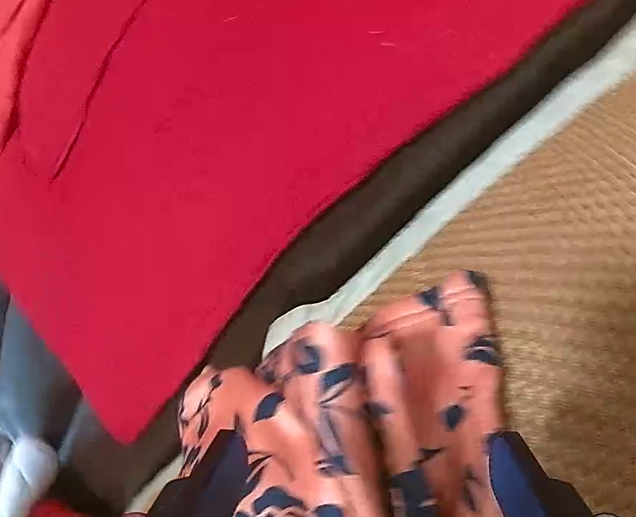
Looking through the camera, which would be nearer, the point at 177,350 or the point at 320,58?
the point at 320,58

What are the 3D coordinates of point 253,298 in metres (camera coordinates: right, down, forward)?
(-0.075, 0.046, 0.511)

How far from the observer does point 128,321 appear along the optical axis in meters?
0.59

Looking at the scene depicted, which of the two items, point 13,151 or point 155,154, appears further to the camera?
point 13,151

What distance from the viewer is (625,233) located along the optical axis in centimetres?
18.8

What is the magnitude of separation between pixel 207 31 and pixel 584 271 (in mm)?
447

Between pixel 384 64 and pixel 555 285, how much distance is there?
28.2 centimetres

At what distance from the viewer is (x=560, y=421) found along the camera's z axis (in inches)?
6.65

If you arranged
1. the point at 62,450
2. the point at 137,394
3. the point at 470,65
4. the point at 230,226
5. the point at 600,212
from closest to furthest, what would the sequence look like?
the point at 600,212 → the point at 470,65 → the point at 230,226 → the point at 137,394 → the point at 62,450

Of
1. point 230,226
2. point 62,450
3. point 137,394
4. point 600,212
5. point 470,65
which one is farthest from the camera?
point 62,450

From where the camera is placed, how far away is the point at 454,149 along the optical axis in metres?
0.38

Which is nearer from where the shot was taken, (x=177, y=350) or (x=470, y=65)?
(x=470, y=65)

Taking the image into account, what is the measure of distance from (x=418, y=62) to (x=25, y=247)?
682 mm

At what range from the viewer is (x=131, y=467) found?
70.6 cm

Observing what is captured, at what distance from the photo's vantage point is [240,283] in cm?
51.1

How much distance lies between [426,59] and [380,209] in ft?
0.51

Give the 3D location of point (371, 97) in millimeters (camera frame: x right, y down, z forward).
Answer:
(49, -158, 409)

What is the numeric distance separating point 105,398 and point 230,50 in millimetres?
571

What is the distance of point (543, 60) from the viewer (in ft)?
1.06

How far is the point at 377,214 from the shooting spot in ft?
1.40

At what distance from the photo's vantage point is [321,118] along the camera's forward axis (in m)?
0.43

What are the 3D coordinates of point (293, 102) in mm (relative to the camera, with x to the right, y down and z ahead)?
(-27, -161, 435)

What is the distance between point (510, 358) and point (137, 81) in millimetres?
513
